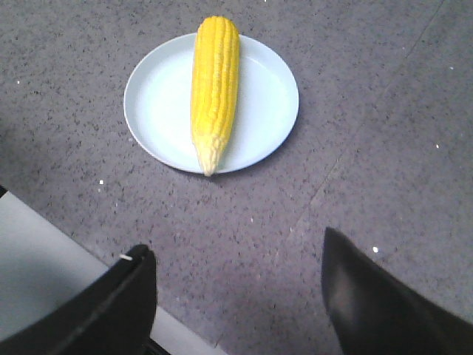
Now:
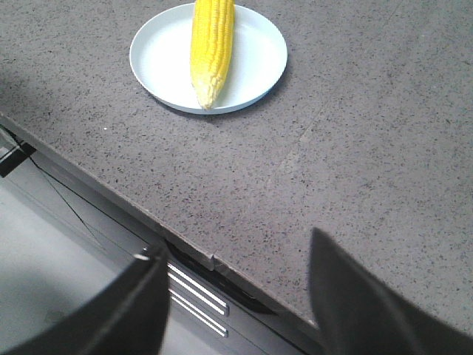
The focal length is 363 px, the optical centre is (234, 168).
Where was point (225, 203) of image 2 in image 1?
[229, 282]
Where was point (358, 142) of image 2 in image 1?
[375, 206]
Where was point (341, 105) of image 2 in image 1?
[356, 159]
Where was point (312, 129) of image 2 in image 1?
[325, 190]
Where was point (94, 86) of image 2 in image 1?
[86, 136]
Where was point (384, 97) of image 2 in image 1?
[405, 148]
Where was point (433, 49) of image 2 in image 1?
[460, 86]
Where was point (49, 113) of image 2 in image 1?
[38, 171]
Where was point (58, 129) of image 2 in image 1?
[48, 190]
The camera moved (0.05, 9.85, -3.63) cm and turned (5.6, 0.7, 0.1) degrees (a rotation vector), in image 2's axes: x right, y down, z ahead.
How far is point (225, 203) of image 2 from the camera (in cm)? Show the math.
In image 1: (229, 282)
Lens distortion: small
Without the rotation = (229, 282) rotated by (-5.6, -0.7, -0.1) degrees = (225, 322)
Parallax in y = 322 - 203 = 119 px
Pixels from centre = 322 - 168 = 154 px
Depth = (focal length * move down - pixels from centre * move ahead) / parallax = (363 * 9.85 - 154 * (-3.63)) / 119 = (3575.55 - (-559.02)) / 119 = 4134.57 / 119 = 34.7 cm
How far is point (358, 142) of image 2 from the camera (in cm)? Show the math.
In image 1: (375, 206)
Lens distortion: small
Without the rotation = (375, 206) rotated by (-5.6, -0.7, -0.1) degrees = (372, 242)
Parallax in y = 242 - 142 = 100 px
Pixels from centre = 242 - 168 = 74 px
Depth = (focal length * move down - pixels from centre * move ahead) / parallax = (363 * 9.85 - 74 * (-3.63)) / 100 = (3575.55 - (-268.62)) / 100 = 3844.17 / 100 = 38.4 cm
